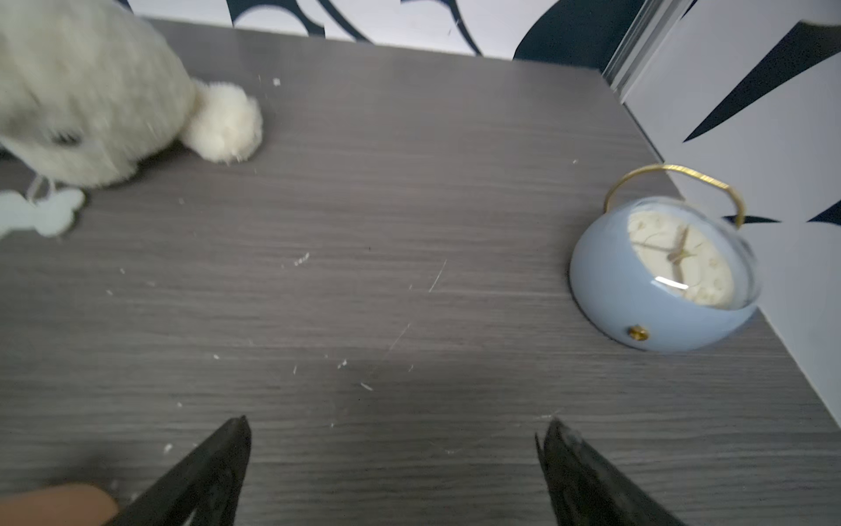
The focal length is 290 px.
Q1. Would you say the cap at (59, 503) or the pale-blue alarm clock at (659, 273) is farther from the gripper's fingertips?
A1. The pale-blue alarm clock.

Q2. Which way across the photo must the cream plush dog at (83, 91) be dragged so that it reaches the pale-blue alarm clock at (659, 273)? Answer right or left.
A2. Right.

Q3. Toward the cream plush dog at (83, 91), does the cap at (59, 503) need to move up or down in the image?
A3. Up.

